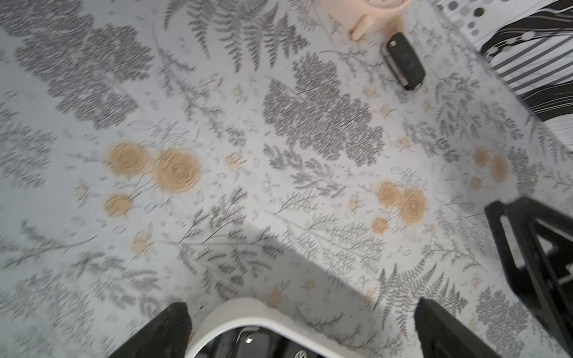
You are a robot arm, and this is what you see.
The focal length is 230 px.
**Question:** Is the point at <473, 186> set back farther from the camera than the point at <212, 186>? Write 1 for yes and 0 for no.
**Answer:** 1

